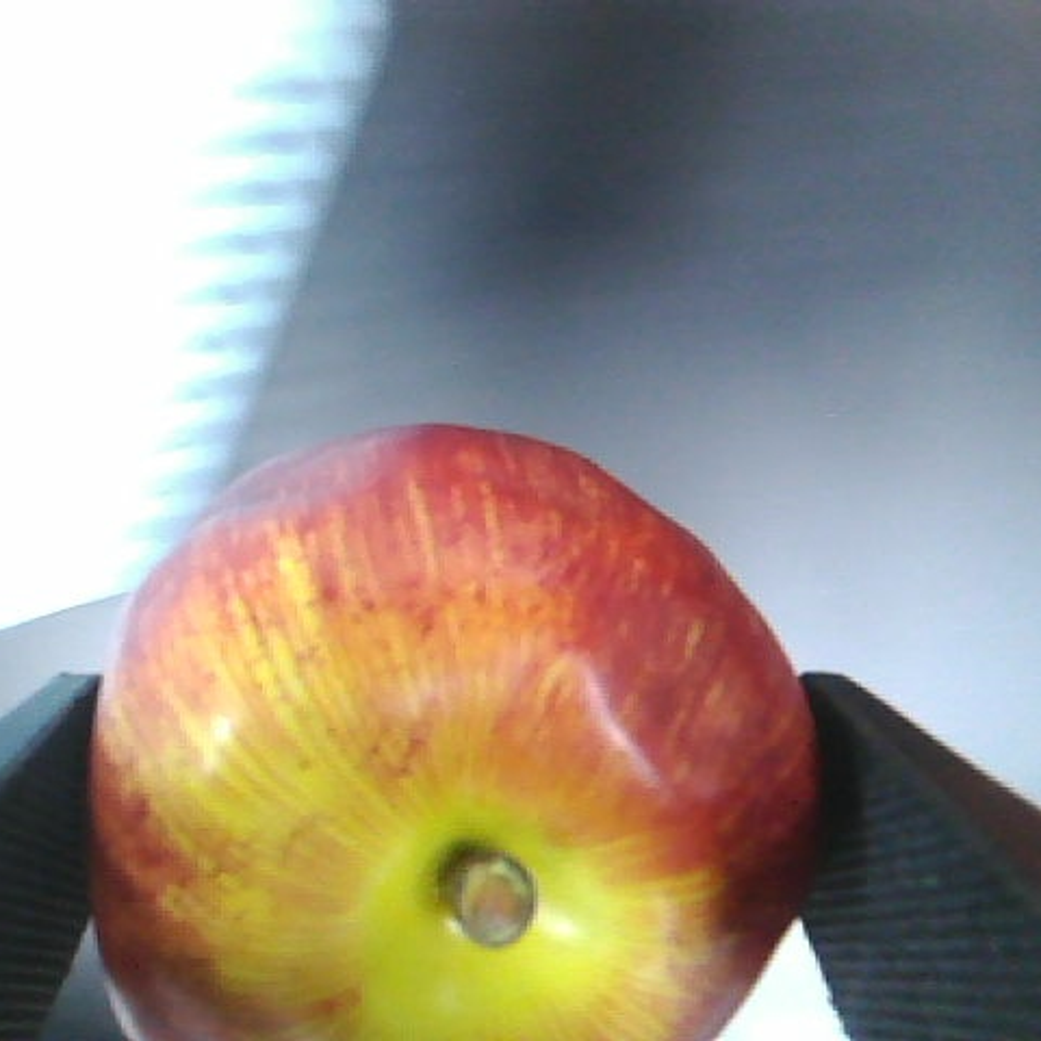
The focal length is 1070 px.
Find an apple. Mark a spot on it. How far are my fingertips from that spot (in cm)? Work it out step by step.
Where the fingertips would meet: pixel (448, 771), depth ≈ 12.0 cm
Apple: pixel (454, 760), depth ≈ 9.5 cm
Ahead = object depth - fingertip depth = 9.5 - 12.0 = -2.5 cm
Right of the fingertips ≈ 0.1 cm
Down from the fingertips ≈ -0.7 cm
Total distance = sqrt(ahead^2 + right^2 + down^2) = sqrt((-2.5)^2 + 0.1^2 + (-0.7)^2) = 2.6 cm
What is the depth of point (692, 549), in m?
0.11
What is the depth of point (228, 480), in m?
0.31
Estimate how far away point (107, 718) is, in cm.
10.1
